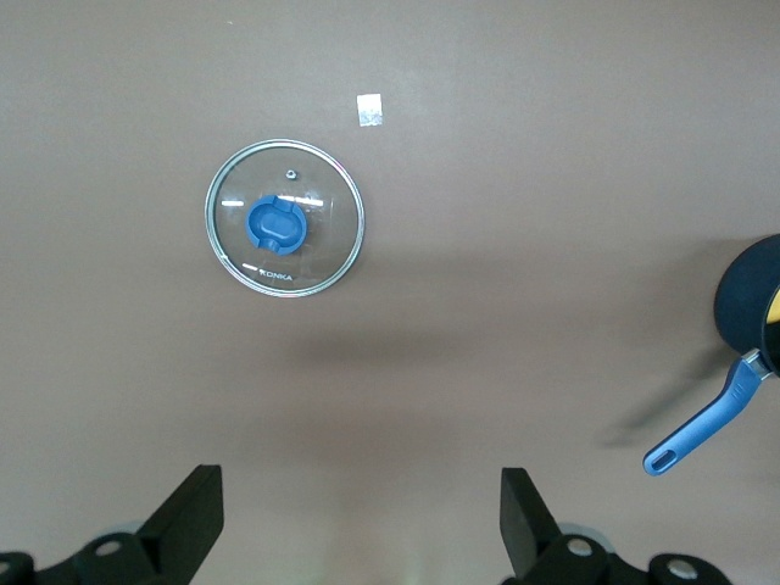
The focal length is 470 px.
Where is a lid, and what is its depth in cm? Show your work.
Pixel: (284, 218)
Endpoints: (206, 218), (363, 218)
Span in the image = 363 - 206 = 157 px
Actual span ≈ 17.1 cm
Distance from the camera = focal length · actual span / span in the image = 470 · 17.1 / 157 = 51.2 cm
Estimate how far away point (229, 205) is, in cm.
51.4
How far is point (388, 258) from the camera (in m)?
0.538
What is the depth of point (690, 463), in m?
0.627
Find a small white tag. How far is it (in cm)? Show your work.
Pixel: (373, 110)
Endpoints: (369, 94), (369, 126)
Span in the image = 126 - 94 = 32 px
Actual span ≈ 3.2 cm
Distance from the camera = focal length · actual span / span in the image = 470 · 3.2 / 32 = 47.0 cm
